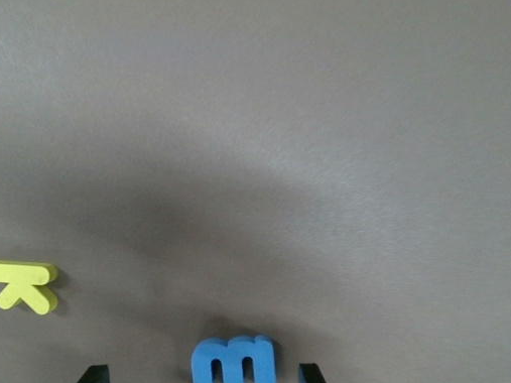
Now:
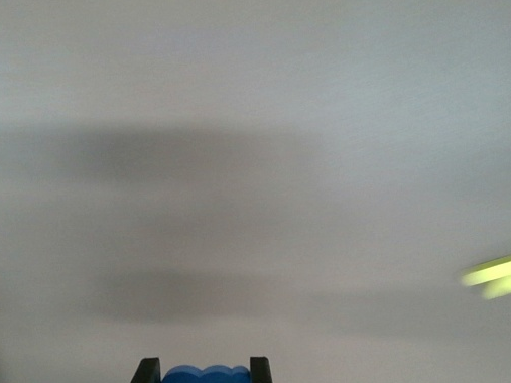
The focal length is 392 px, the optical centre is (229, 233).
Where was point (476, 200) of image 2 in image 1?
[53, 177]
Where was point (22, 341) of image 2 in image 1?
out of view
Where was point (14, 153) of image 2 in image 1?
out of view
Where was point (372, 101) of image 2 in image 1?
out of view
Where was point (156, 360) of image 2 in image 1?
on the gripper
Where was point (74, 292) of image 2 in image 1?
out of view
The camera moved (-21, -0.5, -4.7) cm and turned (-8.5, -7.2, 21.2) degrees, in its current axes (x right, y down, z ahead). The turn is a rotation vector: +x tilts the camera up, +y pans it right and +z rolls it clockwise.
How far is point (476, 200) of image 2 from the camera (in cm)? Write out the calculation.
Match in image 1: (53, 177)
Lens distortion: small
With the camera's turn undone = (53, 177) rotated by (8.5, 7.2, -21.2) degrees = (87, 179)
Shift in x = 87 − 476 = -389 px
Pixels from centre = 87 − 229 = -142 px
Depth = (focal length × move right − pixels from centre × move ahead) / shift = (392 × (-21) − (-142) × (-4.7)) / (-389) = (-8232 − 667.4) / (-389) = -8899.4 / (-389) = 22.9 cm
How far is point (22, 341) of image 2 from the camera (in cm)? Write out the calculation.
Match in image 1: out of view, so can't triangulate
Estimated depth ≈ 27.7 cm
